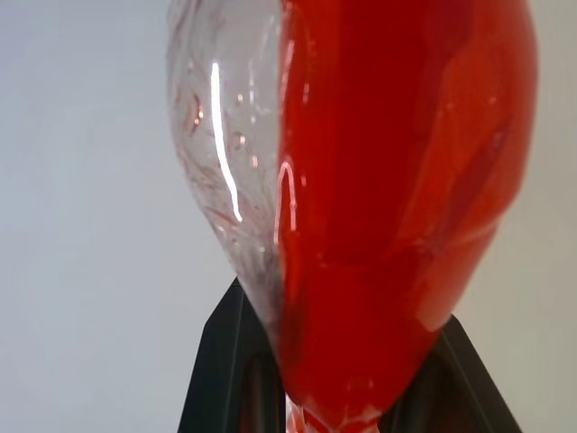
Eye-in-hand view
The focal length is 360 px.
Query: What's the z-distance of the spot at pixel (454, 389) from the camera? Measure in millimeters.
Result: 60 mm
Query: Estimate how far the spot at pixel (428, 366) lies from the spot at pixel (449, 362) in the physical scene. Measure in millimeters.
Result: 4 mm
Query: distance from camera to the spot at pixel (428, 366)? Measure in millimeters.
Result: 65 mm
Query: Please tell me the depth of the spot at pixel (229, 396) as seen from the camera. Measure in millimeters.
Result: 54 mm
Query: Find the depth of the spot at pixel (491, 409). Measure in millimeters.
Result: 57 mm
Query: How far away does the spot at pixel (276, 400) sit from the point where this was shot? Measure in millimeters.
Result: 64 mm
